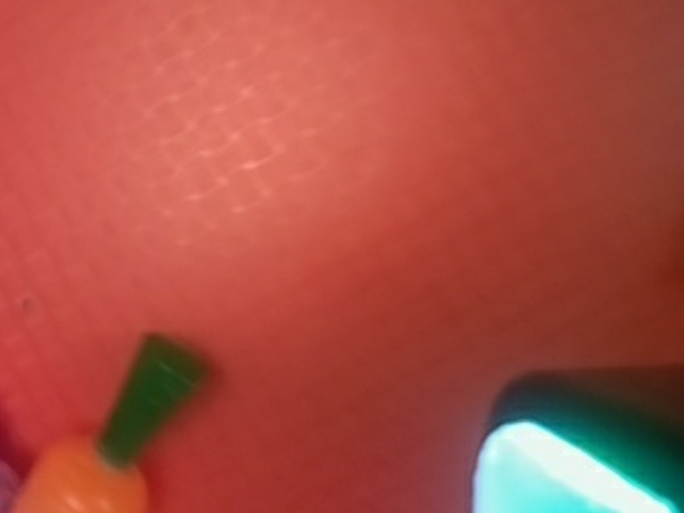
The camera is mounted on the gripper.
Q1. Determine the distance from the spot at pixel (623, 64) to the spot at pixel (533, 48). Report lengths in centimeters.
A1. 2

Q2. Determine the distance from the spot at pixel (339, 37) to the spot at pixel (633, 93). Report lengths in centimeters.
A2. 7

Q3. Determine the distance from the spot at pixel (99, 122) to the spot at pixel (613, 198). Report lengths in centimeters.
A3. 13

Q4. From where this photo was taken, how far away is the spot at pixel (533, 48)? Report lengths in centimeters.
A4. 17

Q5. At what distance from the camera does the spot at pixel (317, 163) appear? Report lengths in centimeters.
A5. 17

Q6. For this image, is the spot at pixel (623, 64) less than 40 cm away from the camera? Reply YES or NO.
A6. YES

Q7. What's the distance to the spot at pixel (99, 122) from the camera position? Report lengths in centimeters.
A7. 16

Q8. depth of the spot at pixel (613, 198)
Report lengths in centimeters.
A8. 17

